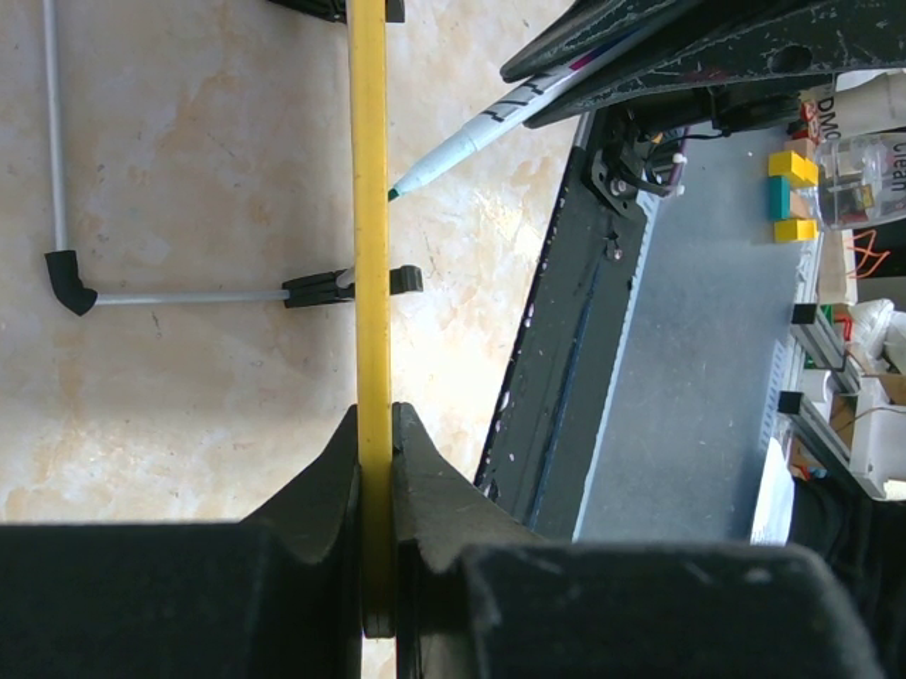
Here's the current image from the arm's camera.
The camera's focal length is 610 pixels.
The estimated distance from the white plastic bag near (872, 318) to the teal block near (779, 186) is 3.05 m.
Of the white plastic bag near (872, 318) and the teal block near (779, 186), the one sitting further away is the white plastic bag.
